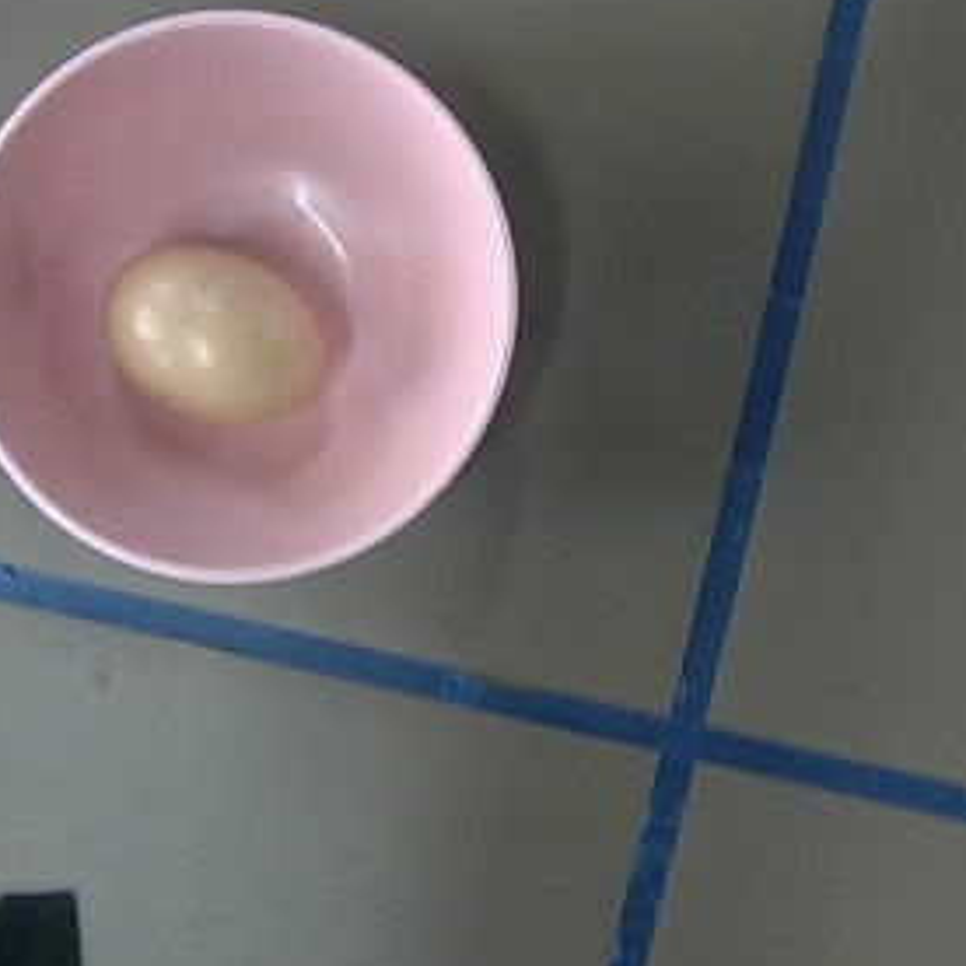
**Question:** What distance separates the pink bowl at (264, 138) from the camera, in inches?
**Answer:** 16.6 in

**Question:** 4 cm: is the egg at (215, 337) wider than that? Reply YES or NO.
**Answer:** YES

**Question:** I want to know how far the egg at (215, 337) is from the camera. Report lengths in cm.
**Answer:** 41.0 cm

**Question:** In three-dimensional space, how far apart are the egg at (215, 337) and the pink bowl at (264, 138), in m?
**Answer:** 0.054 m

